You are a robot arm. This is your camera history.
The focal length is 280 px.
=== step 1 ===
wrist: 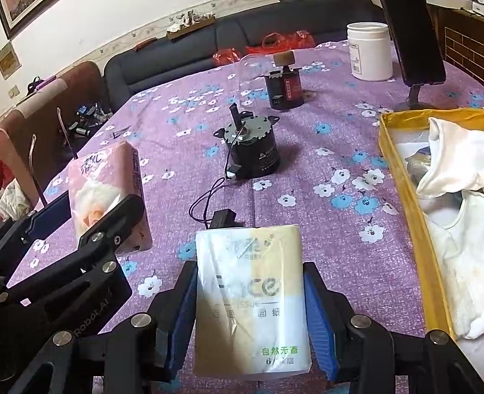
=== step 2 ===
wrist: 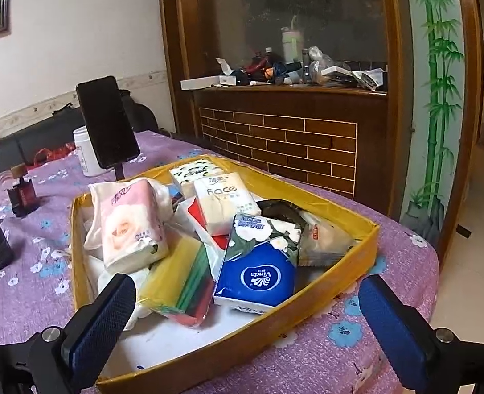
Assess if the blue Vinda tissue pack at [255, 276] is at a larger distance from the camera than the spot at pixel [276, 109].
no
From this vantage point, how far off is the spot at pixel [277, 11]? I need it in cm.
The depth is 105.9 cm.
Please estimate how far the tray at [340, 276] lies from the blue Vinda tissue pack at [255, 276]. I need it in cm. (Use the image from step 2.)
approx 6.2 cm
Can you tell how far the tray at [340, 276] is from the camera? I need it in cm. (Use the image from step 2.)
Close to 18.3 cm.
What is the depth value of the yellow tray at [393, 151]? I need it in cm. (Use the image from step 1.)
23.0 cm.
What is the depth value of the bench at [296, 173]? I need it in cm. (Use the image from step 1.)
It's roughly 30.6 cm from the lens.
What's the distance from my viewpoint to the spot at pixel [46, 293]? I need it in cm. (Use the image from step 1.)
Depth: 9.9 cm.
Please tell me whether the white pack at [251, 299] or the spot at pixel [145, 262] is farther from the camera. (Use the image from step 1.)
That would be the spot at pixel [145, 262].
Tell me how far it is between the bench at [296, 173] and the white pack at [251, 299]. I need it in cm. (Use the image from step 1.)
It's about 21.9 cm.
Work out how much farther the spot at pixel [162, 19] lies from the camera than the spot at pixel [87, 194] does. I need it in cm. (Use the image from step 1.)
133.4 cm more distance.
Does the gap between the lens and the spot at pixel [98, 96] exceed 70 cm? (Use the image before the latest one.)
yes
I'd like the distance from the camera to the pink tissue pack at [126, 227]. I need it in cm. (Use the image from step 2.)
Roughly 20.8 cm from the viewpoint.
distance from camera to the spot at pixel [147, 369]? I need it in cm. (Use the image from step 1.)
The camera is 6.5 cm from the spot at pixel [147, 369].
